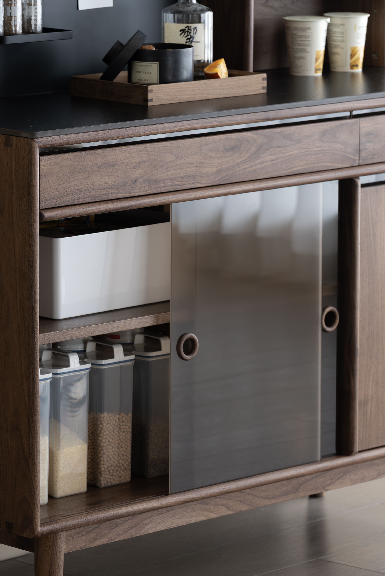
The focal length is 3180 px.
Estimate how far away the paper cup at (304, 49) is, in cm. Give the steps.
Edge pixels: (306, 15), (306, 75)
Actual span: about 11.9 cm
Apparent span = 75 - 15 = 60 px
Depth = focal length * actual span / apparent span = 3180 * 11.9 / 60 = 630.7 cm
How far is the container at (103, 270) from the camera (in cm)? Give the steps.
Edge pixels: (39, 278), (169, 264)
Actual span: about 24.1 cm
Apparent span = sqrt((169 - 39)^2 + (278 - 264)^2) = 131 px
Depth = focal length * actual span / apparent span = 3180 * 24.1 / 131 = 585.0 cm
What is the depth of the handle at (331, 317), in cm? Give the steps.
Edge pixels: (330, 306), (329, 332)
Actual span: about 5.0 cm
Apparent span = sqrt((330 - 329)^2 + (332 - 306)^2) = 26 px
Depth = focal length * actual span / apparent span = 3180 * 5.0 / 26 = 611.5 cm
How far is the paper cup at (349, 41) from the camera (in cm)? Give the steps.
Edge pixels: (347, 11), (347, 71)
Actual span: about 12.0 cm
Apparent span = 71 - 11 = 60 px
Depth = focal length * actual span / apparent span = 3180 * 12.0 / 60 = 636.0 cm
